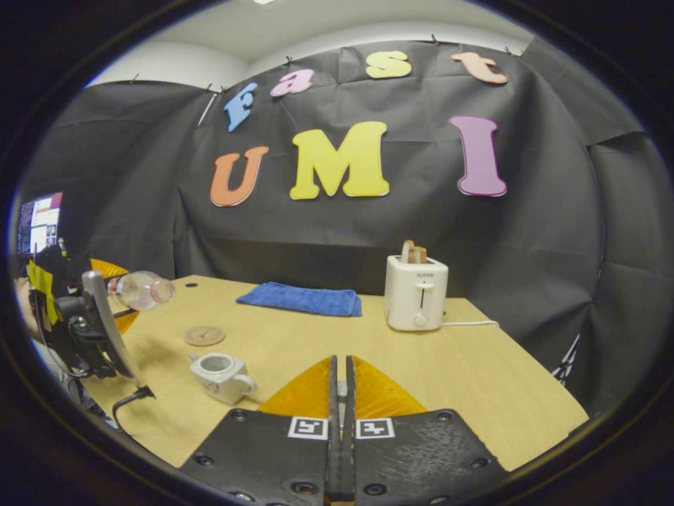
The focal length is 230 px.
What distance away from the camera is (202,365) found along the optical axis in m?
0.204

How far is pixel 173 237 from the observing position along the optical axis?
0.957 metres

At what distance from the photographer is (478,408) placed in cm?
17.1

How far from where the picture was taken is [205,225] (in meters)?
0.919

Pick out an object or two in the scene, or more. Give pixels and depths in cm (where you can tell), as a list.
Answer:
- water bottle (140,289)
- blue cloth (299,298): 64.4 cm
- round coaster (204,335): 38.2 cm
- teapot (219,374): 19.3 cm
- white toaster (415,301): 43.7 cm
- wooden table (470,365): 28.4 cm

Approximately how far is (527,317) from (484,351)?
0.349 metres

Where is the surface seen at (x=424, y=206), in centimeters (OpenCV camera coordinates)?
(25.4, -15.4, 60.6)

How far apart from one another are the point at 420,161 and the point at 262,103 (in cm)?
86.6

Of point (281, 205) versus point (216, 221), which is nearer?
point (281, 205)

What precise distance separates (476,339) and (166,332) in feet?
2.232

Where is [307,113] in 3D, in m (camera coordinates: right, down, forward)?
(-0.130, -0.649, 0.746)

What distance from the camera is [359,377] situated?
109 mm

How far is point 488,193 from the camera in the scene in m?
0.501

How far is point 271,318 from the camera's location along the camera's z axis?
521mm

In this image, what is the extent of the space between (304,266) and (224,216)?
46.6 centimetres

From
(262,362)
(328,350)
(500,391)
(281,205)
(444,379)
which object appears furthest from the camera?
(281,205)

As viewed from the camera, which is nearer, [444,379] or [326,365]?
[326,365]

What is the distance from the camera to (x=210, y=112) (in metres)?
0.950
